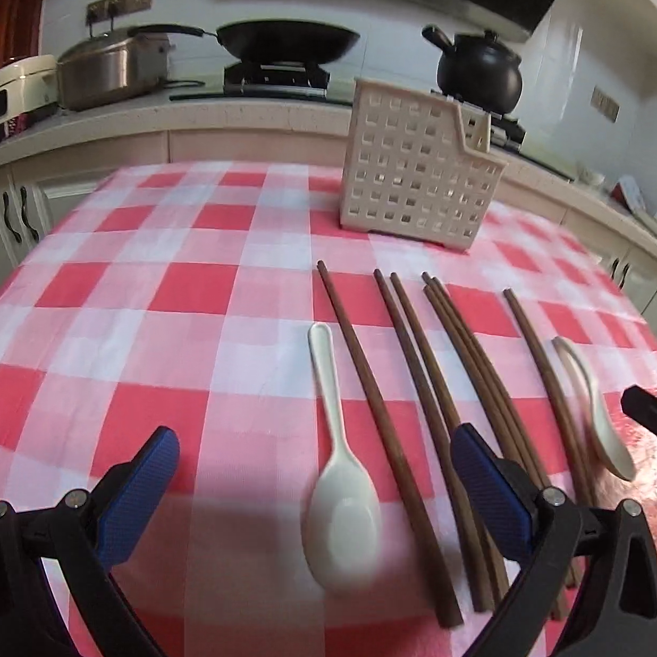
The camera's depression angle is 44°.
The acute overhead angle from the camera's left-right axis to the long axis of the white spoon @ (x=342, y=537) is 89°.
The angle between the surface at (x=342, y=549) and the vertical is 76°.
